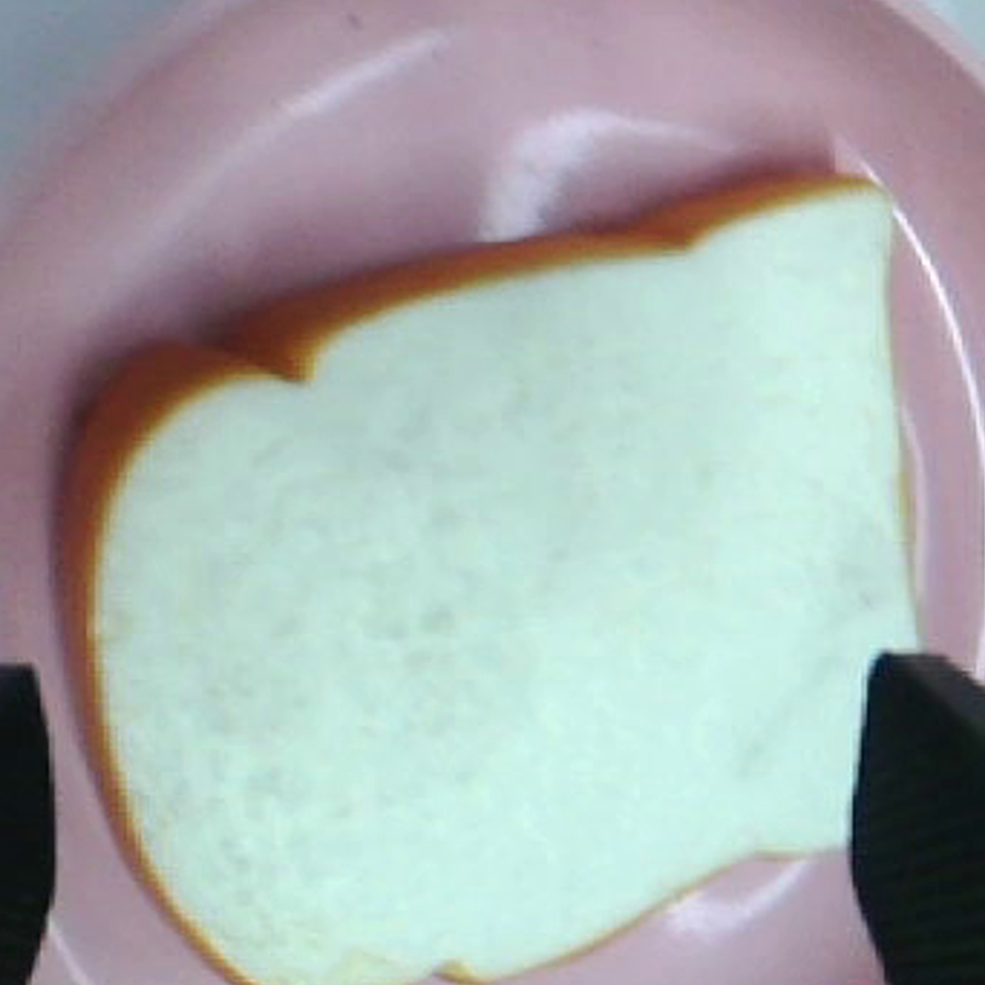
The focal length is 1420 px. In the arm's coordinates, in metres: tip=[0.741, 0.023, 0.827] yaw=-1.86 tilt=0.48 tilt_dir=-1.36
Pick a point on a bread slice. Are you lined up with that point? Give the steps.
Bread slice: pixel (491, 580)
Spot straight below the gripper: (219, 560)
Offset right in the picture: about 0.038 m
Offset up in the picture: about -0.006 m
Picture right, in the arm's axes = (cos(yaw), sin(yaw)) = (cos(-1.86), sin(-1.86)) = (-0.285, -0.958)
Picture up, in the arm's axes = (-sin(yaw), cos(yaw)) = (0.958, -0.285)
Move = offset right * picture right + offset up * picture up = 0.038 * (-0.285, -0.958) + (-0.006) * (0.958, -0.285) = (-0.017, -0.035) m
Goal = tip + move = (0.741, 0.023) + (-0.017, -0.035) = (0.724, -0.012) m
Distance to move = sqrt((-0.017)^2 + (-0.035)^2) = 0.039 m
Lined up (within 0.02 m)? 0.039 >= 0.02, so no
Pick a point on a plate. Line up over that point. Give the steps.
Plate: pixel (496, 61)
Spot straight below the gripper: (219, 560)
Offset right in the picture: about 0.046 m
Offset up in the picture: about 0.066 m
Picture right, in the arm's axes = (cos(yaw), sin(yaw)) = (cos(-1.86), sin(-1.86)) = (-0.285, -0.958)
Picture up, in the arm's axes = (-sin(yaw), cos(yaw)) = (0.958, -0.285)
Move = offset right * picture right + offset up * picture up = 0.046 * (-0.285, -0.958) + 0.066 * (0.958, -0.285) = (0.050, -0.063) m
Goal = tip + move = (0.741, 0.023) + (0.050, -0.063) = (0.791, -0.040) m
Distance to move = sqrt(0.050^2 + (-0.063)^2) = 0.080 m
Lined up before moving (within 0.02 m)? 0.080 >= 0.02, so no
